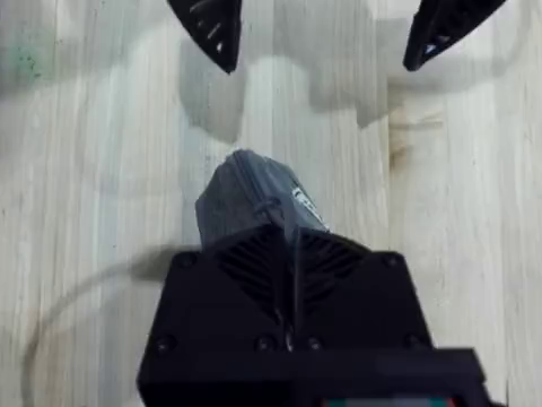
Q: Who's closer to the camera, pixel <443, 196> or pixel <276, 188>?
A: pixel <276, 188>
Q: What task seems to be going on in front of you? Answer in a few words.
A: Handling a soft-looking item
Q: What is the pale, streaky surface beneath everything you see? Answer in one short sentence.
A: It is a light wooden surface with visible grain.
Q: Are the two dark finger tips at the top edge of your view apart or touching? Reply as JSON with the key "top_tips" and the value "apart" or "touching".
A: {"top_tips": "apart"}
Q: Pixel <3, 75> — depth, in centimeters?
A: about 29.5 centimeters
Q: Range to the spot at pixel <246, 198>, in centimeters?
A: about 22.9 centimeters
